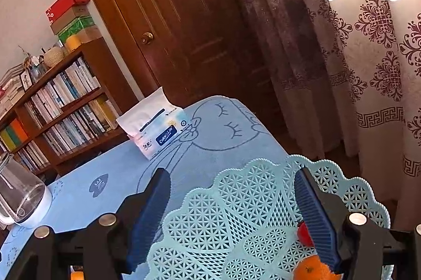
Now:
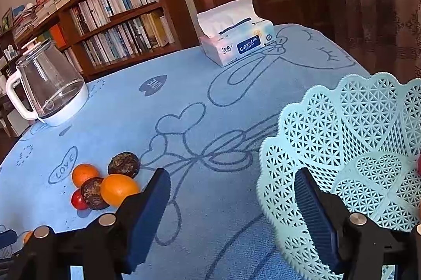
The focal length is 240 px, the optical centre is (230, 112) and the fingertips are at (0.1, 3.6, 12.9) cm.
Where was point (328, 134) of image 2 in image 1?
[214, 224]
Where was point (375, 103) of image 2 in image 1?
[255, 187]
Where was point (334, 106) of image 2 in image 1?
[215, 200]
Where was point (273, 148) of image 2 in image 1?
[160, 250]
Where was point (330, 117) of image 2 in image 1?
[213, 210]
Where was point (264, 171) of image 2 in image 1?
[152, 269]
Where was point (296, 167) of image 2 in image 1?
[185, 258]
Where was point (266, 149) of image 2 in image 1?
[153, 252]
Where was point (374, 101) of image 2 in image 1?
[254, 186]
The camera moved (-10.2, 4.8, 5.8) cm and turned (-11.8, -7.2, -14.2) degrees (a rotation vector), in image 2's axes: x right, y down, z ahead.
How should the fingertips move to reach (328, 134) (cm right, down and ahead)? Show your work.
Same point in image 1: (214, 224)
Lens distortion: too large to triangulate
Depth ≈ 21.4 cm
Right of the camera ≈ 9.3 cm
Down from the camera ≈ 2.2 cm
Offset = (right, down, depth) - fingertips = (9.3, 2.2, 21.4) - (0.1, 3.6, 12.9) = (9.2, -1.4, 8.5) cm
Between the fingers? no
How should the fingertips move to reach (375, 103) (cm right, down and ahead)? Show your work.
Same point in image 1: (255, 187)
Lens distortion: too large to triangulate
Depth ≈ 21.4 cm
Right of the camera ≈ 14.9 cm
Down from the camera ≈ -0.8 cm
Offset = (right, down, depth) - fingertips = (14.9, -0.8, 21.4) - (0.1, 3.6, 12.9) = (14.8, -4.4, 8.5) cm
Between the fingers? no
